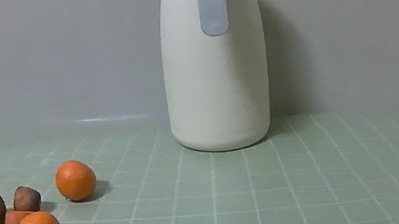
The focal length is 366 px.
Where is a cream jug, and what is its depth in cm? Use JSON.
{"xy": [217, 45], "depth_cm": 37.5}
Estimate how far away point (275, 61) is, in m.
0.506
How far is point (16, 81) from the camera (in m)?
0.559
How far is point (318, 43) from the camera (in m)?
0.489
